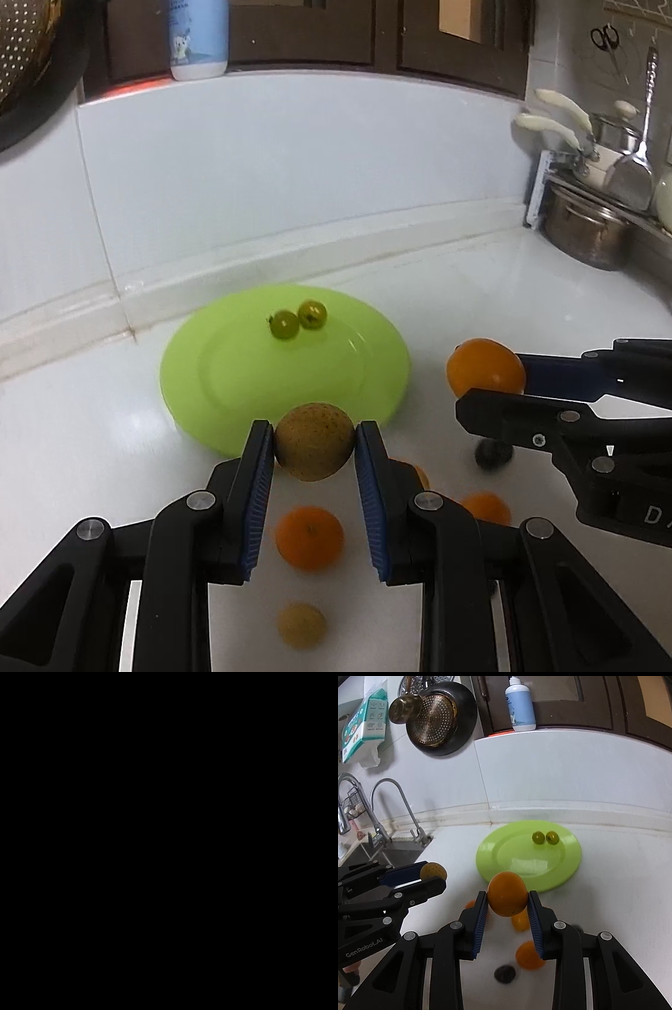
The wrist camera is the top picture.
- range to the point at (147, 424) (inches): 10.7
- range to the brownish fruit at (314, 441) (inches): 4.1
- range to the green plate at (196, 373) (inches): 12.0
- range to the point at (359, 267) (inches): 18.9
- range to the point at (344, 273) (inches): 18.4
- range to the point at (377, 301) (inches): 16.6
